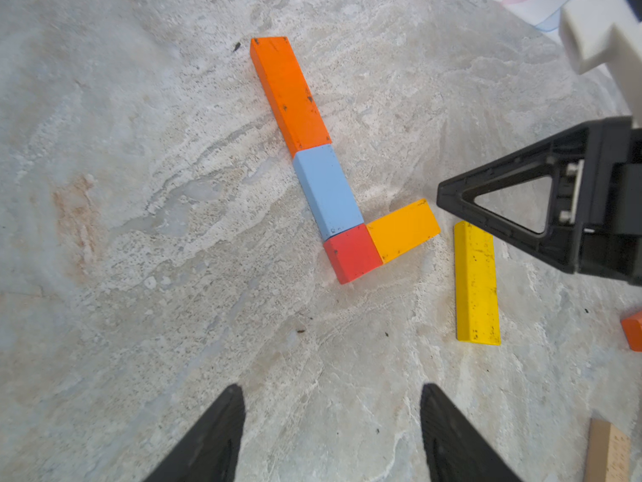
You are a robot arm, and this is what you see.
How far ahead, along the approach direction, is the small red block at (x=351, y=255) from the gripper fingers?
~10.2 cm
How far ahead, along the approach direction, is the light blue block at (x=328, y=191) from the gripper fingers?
~12.6 cm
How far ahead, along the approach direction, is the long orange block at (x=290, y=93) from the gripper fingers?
~16.5 cm
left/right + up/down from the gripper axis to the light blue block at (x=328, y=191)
left by 0.4 cm / up by 2.3 cm
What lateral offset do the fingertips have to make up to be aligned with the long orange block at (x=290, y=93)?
left by 3.2 cm
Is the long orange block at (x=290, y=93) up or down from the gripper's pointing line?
up
